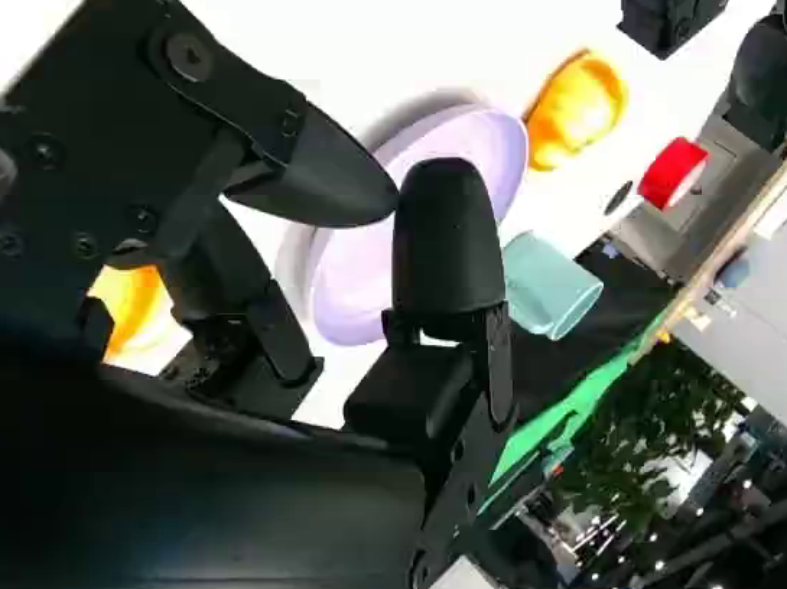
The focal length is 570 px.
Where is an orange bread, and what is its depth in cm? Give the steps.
Pixel: (574, 106)
Opposite edges: (528, 150), (617, 72)
Size in the image = sqrt((617 - 528)^2 + (150 - 72)^2) = 118 px
Physical size ≈ 8.2 cm
Depth = focal length * physical size / size in the image = 570 * 8.2 / 118 = 39.6 cm
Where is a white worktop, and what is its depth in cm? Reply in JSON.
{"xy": [407, 45], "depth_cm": 27.8}
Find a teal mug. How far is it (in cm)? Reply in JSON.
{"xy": [550, 295], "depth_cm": 56.3}
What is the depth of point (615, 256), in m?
1.260
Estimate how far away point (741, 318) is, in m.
2.278
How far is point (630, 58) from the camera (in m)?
0.480
